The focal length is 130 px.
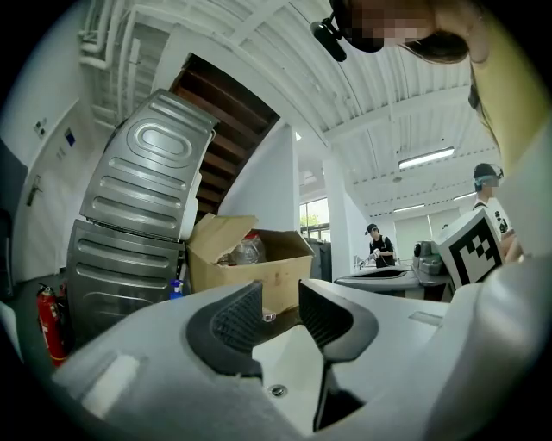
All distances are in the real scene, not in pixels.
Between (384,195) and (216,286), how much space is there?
4.842 m

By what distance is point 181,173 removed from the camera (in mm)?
541

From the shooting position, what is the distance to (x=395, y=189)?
3094 millimetres

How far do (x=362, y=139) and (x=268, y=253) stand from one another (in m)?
2.324

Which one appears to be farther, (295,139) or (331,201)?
(331,201)

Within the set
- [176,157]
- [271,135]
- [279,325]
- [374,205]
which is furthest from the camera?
[374,205]

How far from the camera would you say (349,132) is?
1.473 metres

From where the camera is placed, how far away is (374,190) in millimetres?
3290

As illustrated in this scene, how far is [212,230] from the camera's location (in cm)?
63.9

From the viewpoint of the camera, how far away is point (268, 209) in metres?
1.351

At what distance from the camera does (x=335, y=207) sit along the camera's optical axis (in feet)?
5.646

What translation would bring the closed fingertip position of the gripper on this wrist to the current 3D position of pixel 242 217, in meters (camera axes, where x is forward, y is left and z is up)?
(0.476, 0.171, 0.061)

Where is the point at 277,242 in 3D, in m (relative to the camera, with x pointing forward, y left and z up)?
(0.807, 0.007, -0.147)

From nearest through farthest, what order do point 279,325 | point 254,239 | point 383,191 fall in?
point 279,325
point 254,239
point 383,191

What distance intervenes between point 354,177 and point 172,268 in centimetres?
355.5

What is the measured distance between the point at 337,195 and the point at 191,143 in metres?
1.756

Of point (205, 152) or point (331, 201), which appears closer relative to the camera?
point (205, 152)

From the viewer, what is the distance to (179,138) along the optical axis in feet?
1.740

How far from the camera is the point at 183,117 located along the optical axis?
1.761ft

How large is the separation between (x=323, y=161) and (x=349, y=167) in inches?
37.79

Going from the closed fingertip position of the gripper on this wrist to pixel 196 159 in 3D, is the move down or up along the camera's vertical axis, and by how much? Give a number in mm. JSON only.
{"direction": "up", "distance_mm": 377}

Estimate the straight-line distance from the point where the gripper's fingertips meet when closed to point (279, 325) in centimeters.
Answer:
49.4

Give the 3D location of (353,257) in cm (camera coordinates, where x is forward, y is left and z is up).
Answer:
(154.1, -98.3, -50.2)

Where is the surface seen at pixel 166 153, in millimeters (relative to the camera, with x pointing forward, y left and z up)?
(479, 548, 320)

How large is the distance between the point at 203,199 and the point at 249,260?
1.591 meters

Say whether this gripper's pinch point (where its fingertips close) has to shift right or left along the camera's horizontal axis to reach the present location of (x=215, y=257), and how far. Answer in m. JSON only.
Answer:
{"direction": "left", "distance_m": 0.228}
